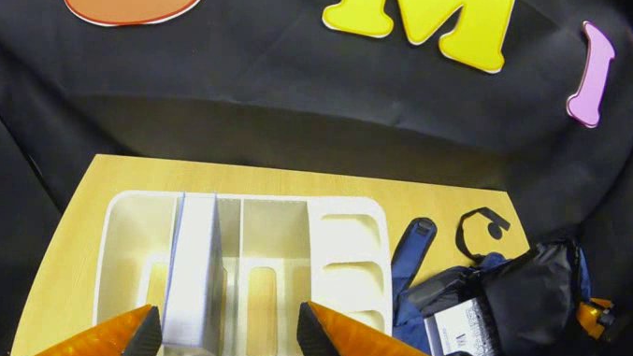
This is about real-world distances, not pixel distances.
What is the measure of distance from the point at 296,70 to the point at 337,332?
16.92 inches

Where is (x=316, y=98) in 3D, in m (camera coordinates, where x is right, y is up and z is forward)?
(0.005, 0.152, 0.491)

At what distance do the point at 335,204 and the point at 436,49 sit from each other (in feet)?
1.128

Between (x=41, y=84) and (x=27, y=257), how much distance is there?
1.828ft

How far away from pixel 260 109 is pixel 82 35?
0.345 metres

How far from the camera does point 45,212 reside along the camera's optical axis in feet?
1.807

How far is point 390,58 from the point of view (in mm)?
443

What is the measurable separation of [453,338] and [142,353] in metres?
0.496

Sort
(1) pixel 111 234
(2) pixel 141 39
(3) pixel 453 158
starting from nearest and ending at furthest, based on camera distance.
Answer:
(1) pixel 111 234 → (2) pixel 141 39 → (3) pixel 453 158

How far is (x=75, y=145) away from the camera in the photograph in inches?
19.18

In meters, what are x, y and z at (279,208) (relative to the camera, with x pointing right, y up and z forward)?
(-0.045, -0.043, 0.359)

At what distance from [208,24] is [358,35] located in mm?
226

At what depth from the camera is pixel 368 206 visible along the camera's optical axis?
1.206ft

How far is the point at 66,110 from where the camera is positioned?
41.4 cm

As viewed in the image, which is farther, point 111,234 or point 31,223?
point 31,223

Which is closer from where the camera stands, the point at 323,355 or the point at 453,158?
the point at 323,355

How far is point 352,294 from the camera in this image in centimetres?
31.0

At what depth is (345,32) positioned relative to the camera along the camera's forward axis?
0.405 meters

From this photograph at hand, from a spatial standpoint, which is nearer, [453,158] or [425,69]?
[425,69]

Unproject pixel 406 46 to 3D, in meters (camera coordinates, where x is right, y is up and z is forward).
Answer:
(0.161, 0.237, 0.427)

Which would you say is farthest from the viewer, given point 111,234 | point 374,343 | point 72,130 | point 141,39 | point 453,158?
point 453,158

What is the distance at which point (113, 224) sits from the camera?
283 millimetres

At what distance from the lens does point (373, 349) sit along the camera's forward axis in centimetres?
9.7
